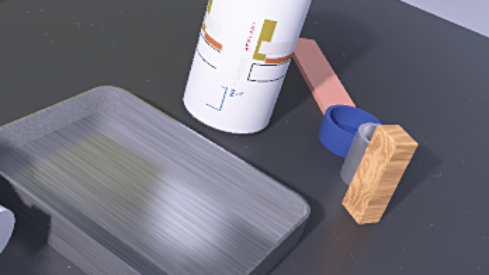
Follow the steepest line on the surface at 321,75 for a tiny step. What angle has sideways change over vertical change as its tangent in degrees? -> 90
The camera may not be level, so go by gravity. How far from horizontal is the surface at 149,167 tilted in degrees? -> 0
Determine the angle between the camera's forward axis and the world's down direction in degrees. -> 59
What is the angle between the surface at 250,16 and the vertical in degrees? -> 0
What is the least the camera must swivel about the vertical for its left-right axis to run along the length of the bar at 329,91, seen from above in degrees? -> 78
